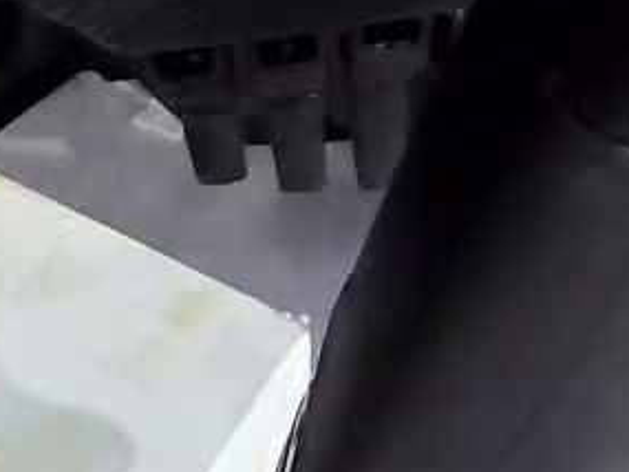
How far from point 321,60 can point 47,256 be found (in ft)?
0.540

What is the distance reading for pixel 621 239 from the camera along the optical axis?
0.049 metres

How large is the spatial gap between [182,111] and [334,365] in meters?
0.061

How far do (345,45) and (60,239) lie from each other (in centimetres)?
17.0

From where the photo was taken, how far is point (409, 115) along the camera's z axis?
11.3 centimetres

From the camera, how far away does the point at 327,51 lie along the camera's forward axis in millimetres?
95

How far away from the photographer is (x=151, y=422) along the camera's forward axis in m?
0.193

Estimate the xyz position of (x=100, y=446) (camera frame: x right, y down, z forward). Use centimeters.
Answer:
(-5.8, 5.8, 18.8)

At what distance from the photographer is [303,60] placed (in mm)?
98

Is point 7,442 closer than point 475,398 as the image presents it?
No

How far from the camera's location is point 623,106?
46 mm

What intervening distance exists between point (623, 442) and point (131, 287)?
0.187 metres

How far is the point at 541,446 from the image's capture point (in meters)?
0.060

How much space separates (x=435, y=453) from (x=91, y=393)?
0.157 metres

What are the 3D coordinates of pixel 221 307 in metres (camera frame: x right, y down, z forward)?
(-0.030, 0.024, 0.221)

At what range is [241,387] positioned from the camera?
0.203 metres

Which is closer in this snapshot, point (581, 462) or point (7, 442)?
point (581, 462)

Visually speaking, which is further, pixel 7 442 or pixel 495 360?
pixel 7 442

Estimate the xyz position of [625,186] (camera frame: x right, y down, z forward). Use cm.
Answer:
(2.3, -0.4, 4.7)

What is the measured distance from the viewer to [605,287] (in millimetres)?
51
